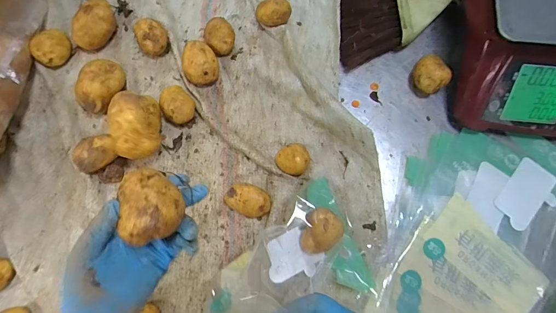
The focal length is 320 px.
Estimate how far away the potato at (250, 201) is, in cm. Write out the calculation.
Edges: (223, 200), (271, 200)
Physical size ≈ 7.1 cm
Apparent size = 271 - 223 = 48 px
Distance from the camera = focal length · physical size / apparent size = 320 · 7.1 / 48 = 47.3 cm
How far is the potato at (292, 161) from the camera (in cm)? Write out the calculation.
Edges: (274, 159), (310, 159)
Physical size ≈ 5.6 cm
Apparent size = 310 - 274 = 36 px
Distance from the camera = focal length · physical size / apparent size = 320 · 5.6 / 36 = 49.8 cm
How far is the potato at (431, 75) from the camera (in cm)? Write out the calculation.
Edges: (413, 87), (444, 62)
Physical size ≈ 6.6 cm
Apparent size = √((444 - 413)² + (87 - 62)²) = 40 px
Distance from the camera = focal length · physical size / apparent size = 320 · 6.6 / 40 = 52.8 cm
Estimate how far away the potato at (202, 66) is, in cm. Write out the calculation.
Edges: (200, 40), (200, 86)
Physical size ≈ 7.4 cm
Apparent size = 86 - 40 = 46 px
Distance from the camera = focal length · physical size / apparent size = 320 · 7.4 / 46 = 51.5 cm
